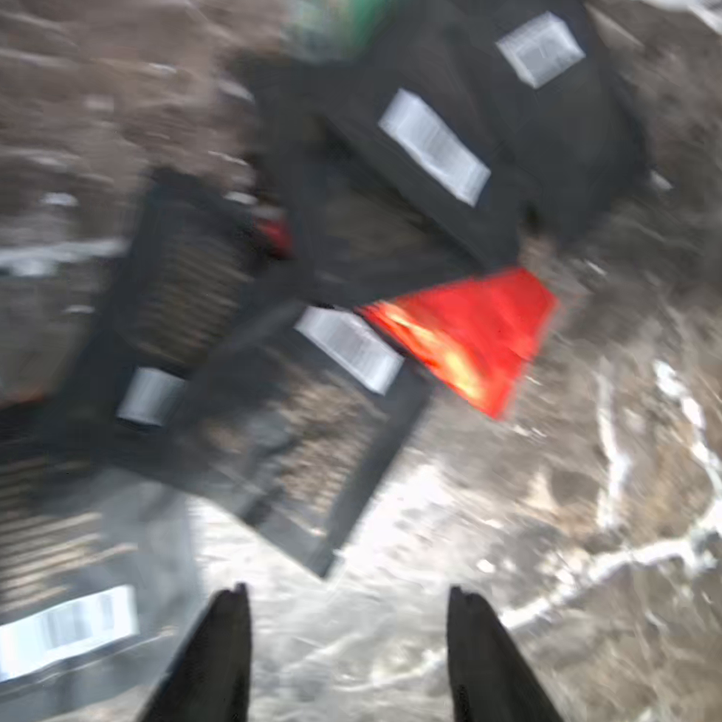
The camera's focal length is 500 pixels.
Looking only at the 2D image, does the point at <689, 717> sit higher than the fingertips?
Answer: No.
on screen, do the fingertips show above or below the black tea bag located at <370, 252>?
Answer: The fingertips appear below the black tea bag located at <370, 252> in the picture.
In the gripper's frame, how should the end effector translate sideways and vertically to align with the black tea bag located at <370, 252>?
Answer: The gripper should go 0.1 inches to the right and 1.5 inches up.
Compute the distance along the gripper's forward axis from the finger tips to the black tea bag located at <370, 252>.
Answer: 3.5 inches from the fingertips.
